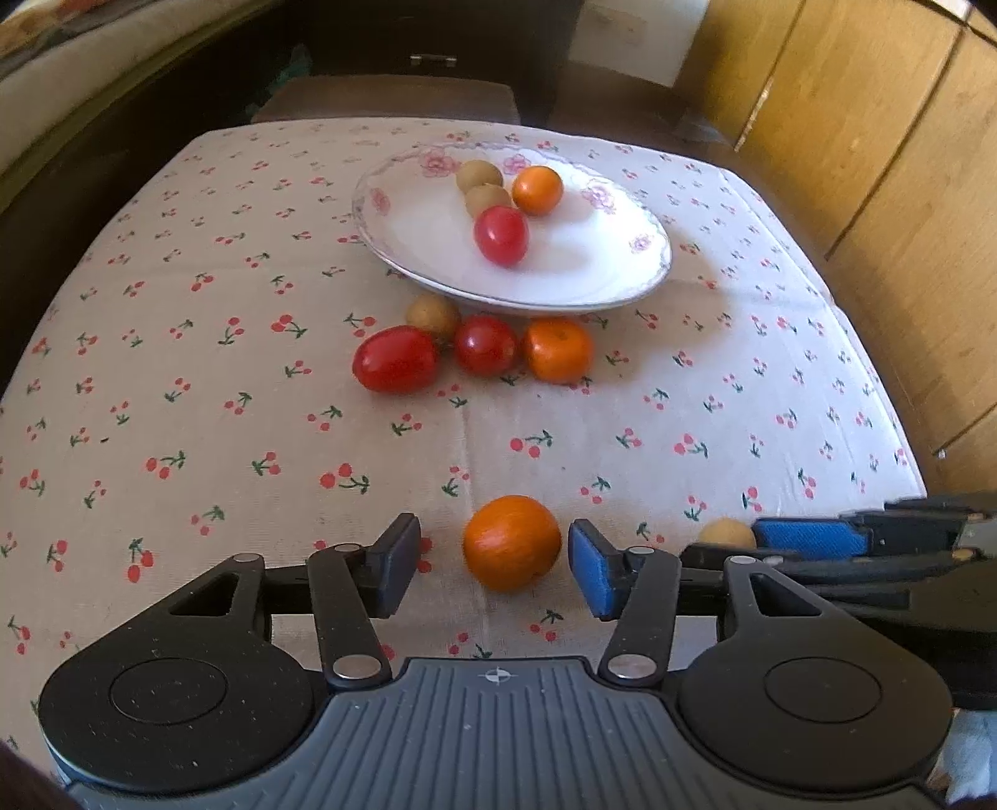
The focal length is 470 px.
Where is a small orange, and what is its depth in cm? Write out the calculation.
Position in the image: (514, 535)
Edge pixels: (468, 569), (552, 515)
Size in the image = √((552 − 468)² + (569 − 515)²) = 100 px
Actual size ≈ 3.1 cm
Depth = focal length × actual size / size in the image = 470 × 3.1 / 100 = 14.6 cm
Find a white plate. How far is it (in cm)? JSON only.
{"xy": [600, 251], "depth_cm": 27.4}
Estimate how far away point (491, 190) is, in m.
0.258
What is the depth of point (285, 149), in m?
0.316
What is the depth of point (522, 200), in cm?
27.4
